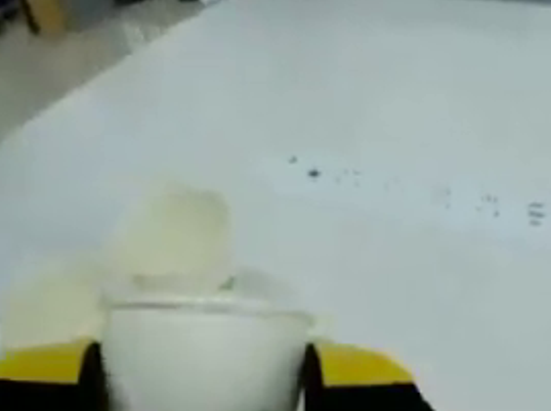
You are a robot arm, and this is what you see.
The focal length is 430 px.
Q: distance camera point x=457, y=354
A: 23.9 centimetres
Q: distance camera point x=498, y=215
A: 31.6 centimetres
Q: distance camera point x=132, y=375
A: 9.3 centimetres
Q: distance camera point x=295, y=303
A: 29.2 centimetres
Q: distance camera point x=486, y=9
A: 67.8 centimetres
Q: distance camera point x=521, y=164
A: 35.6 centimetres
